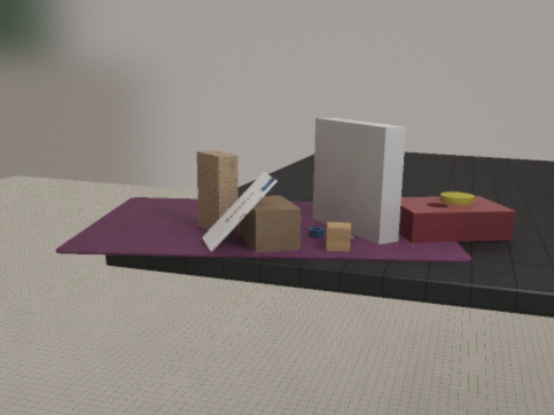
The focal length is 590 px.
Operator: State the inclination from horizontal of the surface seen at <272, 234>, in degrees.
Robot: about 90°
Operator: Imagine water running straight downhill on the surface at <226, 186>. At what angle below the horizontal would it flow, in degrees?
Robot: about 90°
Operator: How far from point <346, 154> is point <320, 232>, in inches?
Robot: about 4 in
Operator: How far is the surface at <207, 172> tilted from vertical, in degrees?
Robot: about 0°
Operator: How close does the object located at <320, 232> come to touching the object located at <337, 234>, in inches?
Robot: about 1 in
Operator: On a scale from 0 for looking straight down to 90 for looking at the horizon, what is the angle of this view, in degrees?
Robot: about 78°
